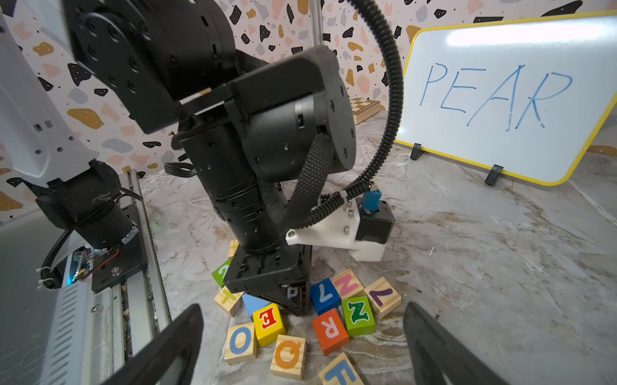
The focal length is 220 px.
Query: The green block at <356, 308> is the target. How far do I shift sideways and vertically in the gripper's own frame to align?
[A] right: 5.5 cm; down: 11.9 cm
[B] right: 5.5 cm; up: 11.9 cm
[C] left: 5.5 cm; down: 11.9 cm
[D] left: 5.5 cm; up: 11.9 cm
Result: A
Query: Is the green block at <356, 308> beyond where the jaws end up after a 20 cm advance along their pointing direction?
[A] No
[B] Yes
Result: A
